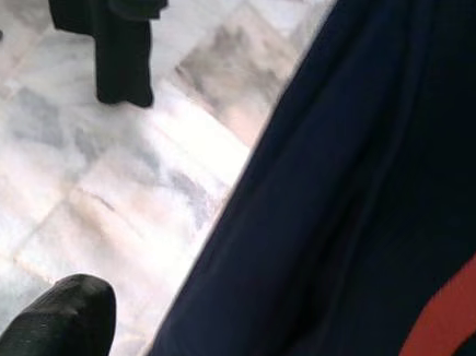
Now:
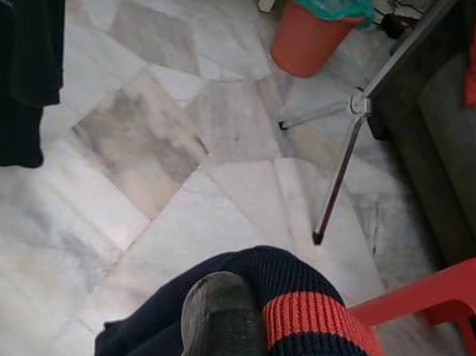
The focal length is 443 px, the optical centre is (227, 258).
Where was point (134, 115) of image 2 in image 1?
[235, 49]
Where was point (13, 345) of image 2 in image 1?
[130, 278]
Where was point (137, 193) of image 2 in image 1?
[242, 129]
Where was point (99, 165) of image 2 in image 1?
[202, 103]
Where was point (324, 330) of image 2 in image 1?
on the gripper
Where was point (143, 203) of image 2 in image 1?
[249, 138]
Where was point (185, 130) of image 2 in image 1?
[289, 60]
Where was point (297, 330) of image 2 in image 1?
on the gripper
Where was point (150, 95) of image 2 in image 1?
[251, 27]
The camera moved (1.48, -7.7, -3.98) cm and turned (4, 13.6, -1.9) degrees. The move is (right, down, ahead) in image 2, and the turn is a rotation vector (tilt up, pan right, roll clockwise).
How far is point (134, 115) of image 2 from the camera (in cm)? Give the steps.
Same point in image 1: (235, 49)
Lens distortion: small
Without the rotation = (235, 49) rotated by (-4, -13.6, 1.9) degrees = (136, 80)
Disparity in y = 80 - 115 = -35 px
Pixels from centre = 80 - 258 = -178 px
Depth = (focal length * move down - pixels from centre * move ahead) / disparity = (443 * (-7.7) - (-178) * (-3.98)) / (-35) = (-3411.1 - 708.44) / (-35) = -4119.54 / (-35) = 117.7 cm
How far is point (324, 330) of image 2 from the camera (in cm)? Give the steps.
Same point in image 1: it moves with the camera, so can't triangulate
Depth by eye ≈ 6.5 cm
